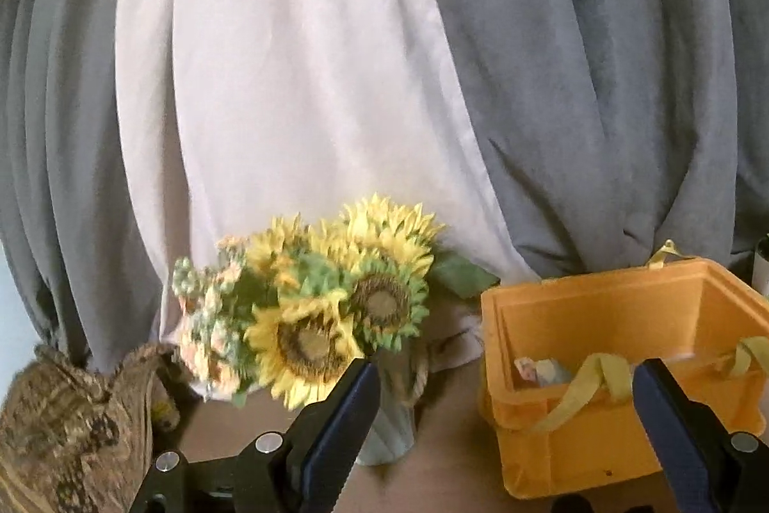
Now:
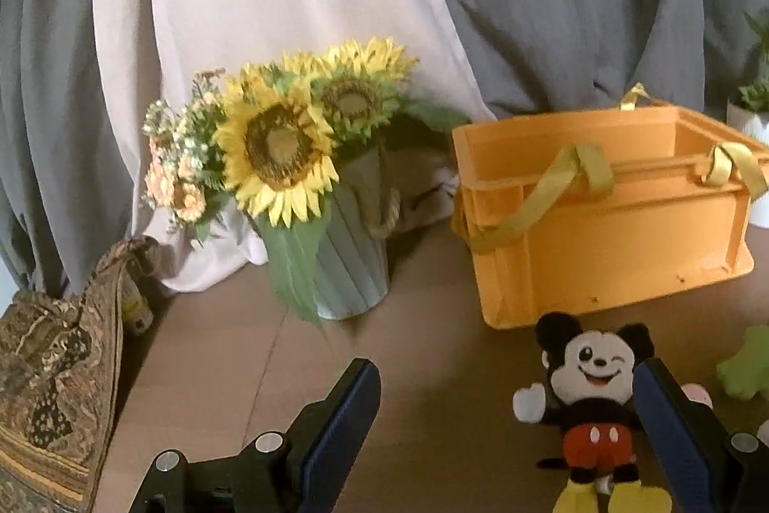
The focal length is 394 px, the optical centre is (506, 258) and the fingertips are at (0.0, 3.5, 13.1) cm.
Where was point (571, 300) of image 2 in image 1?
[587, 473]
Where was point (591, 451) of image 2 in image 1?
out of view
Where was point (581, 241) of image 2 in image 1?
[599, 426]
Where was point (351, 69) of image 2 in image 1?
[379, 260]
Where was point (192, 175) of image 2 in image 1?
[225, 353]
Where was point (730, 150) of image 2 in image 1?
[751, 345]
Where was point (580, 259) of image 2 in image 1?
[597, 443]
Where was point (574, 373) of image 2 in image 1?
out of view
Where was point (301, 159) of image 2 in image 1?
[333, 363]
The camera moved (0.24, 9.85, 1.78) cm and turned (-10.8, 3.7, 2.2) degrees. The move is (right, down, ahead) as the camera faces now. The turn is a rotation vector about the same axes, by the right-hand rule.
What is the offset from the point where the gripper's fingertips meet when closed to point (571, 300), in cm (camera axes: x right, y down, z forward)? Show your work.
Match in image 1: (587, 473)
Lens distortion: too large to triangulate
Estimated depth: about 35.1 cm
Right of the camera = (x - centre x) * depth / focal length = (571 - 506) * 35.1 / 394 = 5.8 cm
Down from the camera = (y - centre y) * depth / focal length = (300 - 258) * 35.1 / 394 = 3.7 cm
From the fingertips = (right, down, depth) - fingertips = (5.8, 3.7, 35.1) - (0.0, 3.5, 13.1) = (5.8, 0.2, 22.0) cm
Between the fingers? no
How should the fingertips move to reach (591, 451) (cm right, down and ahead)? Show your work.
Match in image 1: out of view, so can't triangulate
Estimated depth: about 20.6 cm
Right of the camera: about 5.0 cm
Down from the camera: about 11.2 cm
From the fingertips = (right, down, depth) - fingertips = (5.0, 11.2, 20.6) - (0.0, 3.5, 13.1) = (5.0, 7.7, 7.5) cm
Between the fingers? no
